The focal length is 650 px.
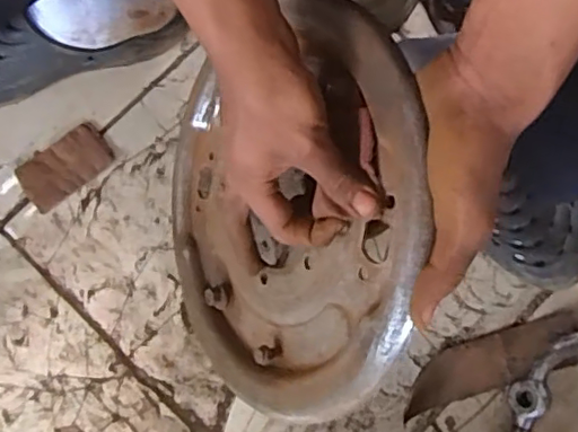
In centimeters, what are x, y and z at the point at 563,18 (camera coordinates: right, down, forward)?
(13.7, -9.8, 31.9)

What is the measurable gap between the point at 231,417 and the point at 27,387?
0.182 metres

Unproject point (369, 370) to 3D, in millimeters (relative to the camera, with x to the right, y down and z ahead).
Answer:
(48, 92, 387)

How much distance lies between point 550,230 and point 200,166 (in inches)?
12.32

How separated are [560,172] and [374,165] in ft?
0.592

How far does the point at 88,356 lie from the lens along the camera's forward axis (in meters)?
0.584

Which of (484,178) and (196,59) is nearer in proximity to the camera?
(484,178)

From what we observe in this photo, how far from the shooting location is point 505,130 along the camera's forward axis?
1.096ft

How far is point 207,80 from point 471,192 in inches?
11.26

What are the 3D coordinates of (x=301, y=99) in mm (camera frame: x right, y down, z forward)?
(7, -66, 370)

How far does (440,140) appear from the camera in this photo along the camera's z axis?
0.345 m

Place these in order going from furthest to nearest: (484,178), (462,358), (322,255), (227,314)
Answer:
(462,358), (227,314), (322,255), (484,178)

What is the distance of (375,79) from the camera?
37.9 cm

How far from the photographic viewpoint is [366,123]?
39.6 cm

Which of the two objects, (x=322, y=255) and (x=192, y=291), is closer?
(x=322, y=255)

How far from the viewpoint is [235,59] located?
359 millimetres

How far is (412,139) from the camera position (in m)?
0.359

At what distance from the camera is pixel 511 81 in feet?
1.093

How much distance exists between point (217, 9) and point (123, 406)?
0.377m

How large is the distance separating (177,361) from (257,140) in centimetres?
28.3

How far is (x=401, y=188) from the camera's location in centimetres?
36.2

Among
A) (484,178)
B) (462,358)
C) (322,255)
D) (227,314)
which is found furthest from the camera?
(462,358)
